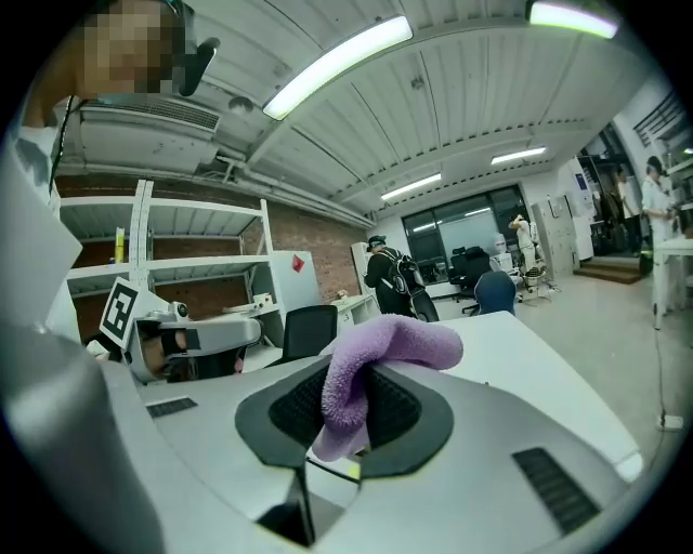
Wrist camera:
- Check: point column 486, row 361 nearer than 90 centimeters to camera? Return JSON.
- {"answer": true}
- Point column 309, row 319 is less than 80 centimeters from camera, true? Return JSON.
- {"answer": false}
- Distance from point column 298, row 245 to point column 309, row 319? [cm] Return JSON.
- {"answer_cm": 183}
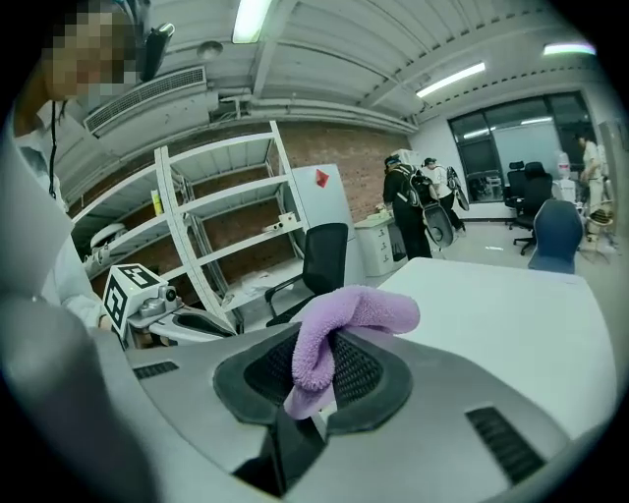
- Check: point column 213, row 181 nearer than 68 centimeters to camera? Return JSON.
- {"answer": false}
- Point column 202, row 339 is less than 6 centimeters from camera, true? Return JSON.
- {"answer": false}
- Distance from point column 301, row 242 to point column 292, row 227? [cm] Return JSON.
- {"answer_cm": 54}
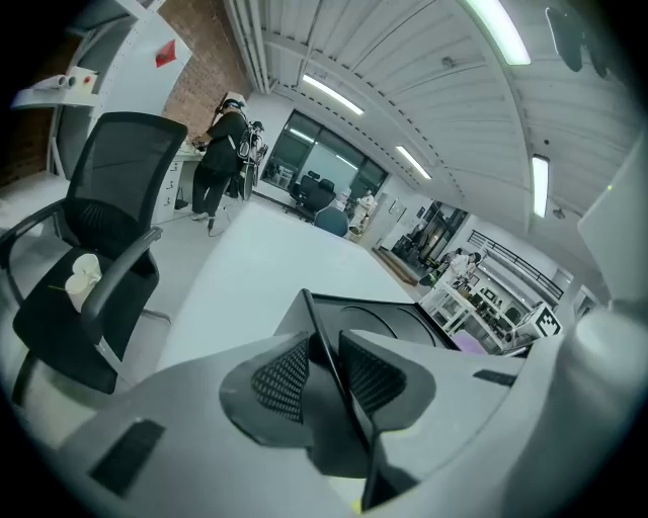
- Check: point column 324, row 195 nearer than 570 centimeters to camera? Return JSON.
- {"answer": true}
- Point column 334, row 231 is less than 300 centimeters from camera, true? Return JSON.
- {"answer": true}
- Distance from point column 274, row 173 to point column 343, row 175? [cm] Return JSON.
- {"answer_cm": 206}
